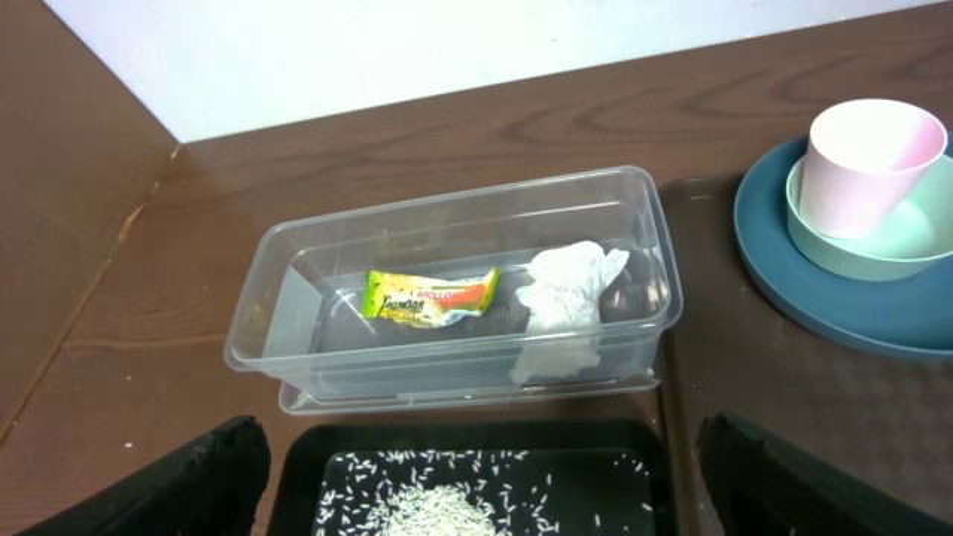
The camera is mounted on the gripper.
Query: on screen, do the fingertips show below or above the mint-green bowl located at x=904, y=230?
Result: below
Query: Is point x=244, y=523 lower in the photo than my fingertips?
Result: yes
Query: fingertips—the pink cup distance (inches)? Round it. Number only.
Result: 16
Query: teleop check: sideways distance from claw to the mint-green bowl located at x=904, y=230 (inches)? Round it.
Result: 13 to the right
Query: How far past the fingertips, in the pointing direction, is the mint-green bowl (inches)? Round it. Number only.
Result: 11
